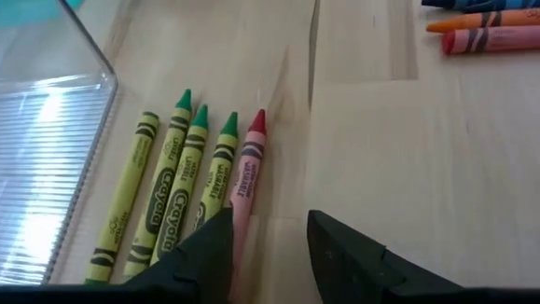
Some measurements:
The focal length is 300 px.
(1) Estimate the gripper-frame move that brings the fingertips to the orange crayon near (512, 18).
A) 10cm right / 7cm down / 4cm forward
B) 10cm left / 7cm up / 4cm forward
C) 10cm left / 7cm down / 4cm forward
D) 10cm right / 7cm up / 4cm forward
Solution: D)
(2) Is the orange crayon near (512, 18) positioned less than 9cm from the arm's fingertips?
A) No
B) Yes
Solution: A)
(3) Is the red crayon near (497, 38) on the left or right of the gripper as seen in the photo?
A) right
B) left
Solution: A)
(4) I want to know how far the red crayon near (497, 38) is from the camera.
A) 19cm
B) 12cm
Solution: B)
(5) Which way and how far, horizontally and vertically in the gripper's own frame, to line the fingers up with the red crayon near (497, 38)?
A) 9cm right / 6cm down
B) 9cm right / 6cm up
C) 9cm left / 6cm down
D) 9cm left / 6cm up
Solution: B)
